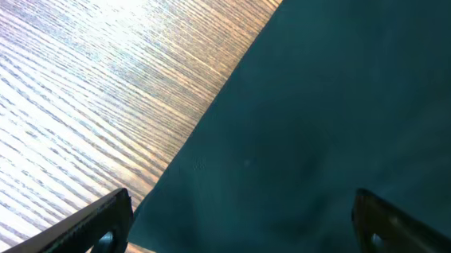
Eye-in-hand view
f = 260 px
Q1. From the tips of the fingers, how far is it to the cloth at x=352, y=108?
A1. Roughly 118 mm.

